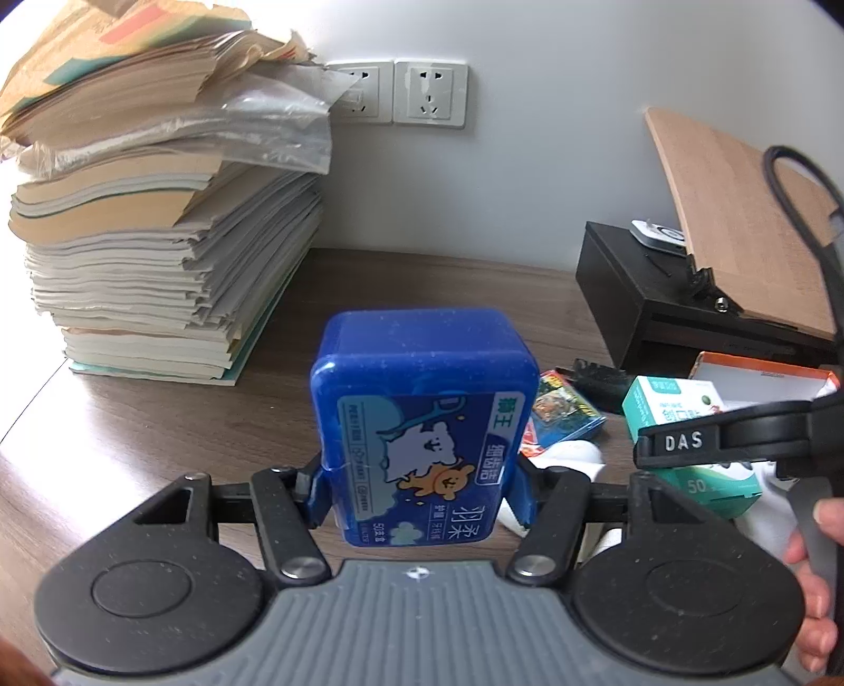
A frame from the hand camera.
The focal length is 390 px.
closer one? the wall sockets / the blue plastic floss-pick box the blue plastic floss-pick box
Width of the blue plastic floss-pick box please. 55 mm
